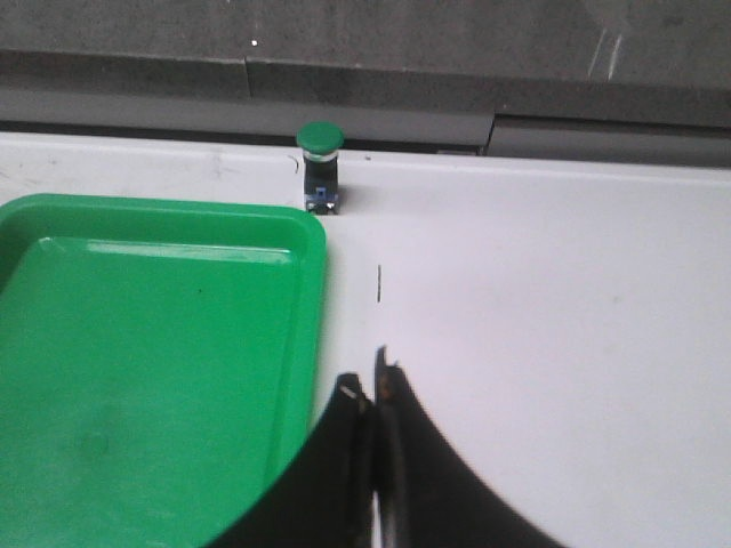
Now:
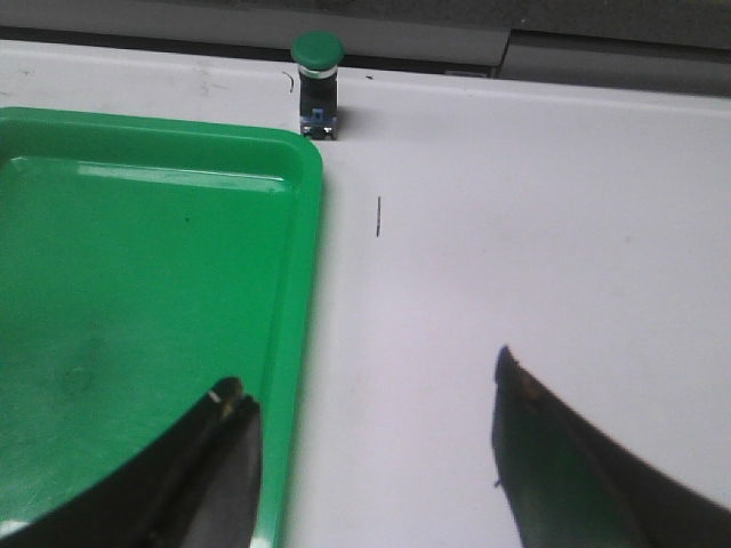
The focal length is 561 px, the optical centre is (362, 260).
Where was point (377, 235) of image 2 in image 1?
[378, 301]
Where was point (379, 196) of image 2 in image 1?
[380, 265]
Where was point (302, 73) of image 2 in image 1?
[306, 157]
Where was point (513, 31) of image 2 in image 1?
[497, 115]
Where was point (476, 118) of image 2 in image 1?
[467, 192]
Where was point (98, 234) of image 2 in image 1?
[117, 306]
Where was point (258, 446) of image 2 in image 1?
on the gripper
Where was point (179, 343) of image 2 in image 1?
[192, 407]
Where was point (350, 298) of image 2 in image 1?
[353, 361]
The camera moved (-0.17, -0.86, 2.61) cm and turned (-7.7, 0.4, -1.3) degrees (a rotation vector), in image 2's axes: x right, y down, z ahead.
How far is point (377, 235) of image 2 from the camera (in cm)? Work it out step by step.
Same point in image 1: (378, 301)
Lens distortion: small
With the camera's turn undone = (378, 301) rotated by (7.7, -0.4, 1.3) degrees = (374, 226)
Disparity in y = 226 − 235 = -9 px, too small to triangulate
Depth ≈ 40.9 cm
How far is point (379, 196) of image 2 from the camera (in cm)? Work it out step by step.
Same point in image 1: (380, 265)
Lens distortion: small
With the camera's turn undone = (380, 265) rotated by (7.7, -0.4, 1.3) degrees = (377, 190)
Disparity in y = 190 − 196 = -6 px, too small to triangulate
Depth ≈ 42.9 cm
